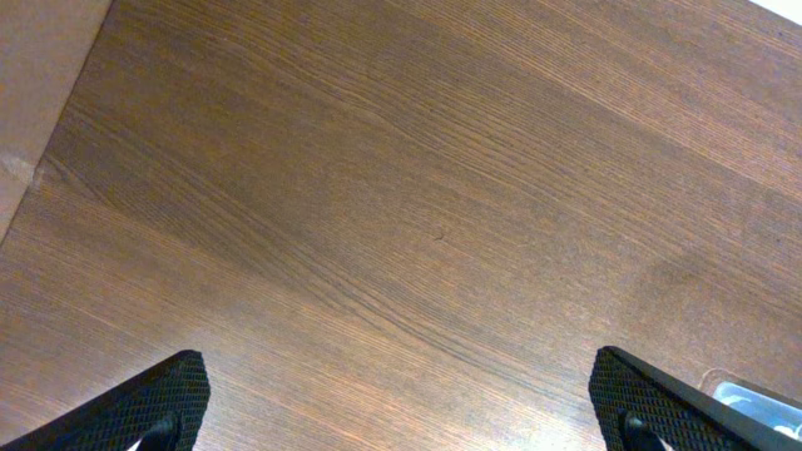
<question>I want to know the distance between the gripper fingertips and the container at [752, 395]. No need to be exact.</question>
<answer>450 mm</answer>
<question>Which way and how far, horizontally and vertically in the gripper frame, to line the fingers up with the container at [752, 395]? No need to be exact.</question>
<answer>right: 327 mm, then down: 235 mm</answer>
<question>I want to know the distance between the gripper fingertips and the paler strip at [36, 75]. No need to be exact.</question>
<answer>425 mm</answer>
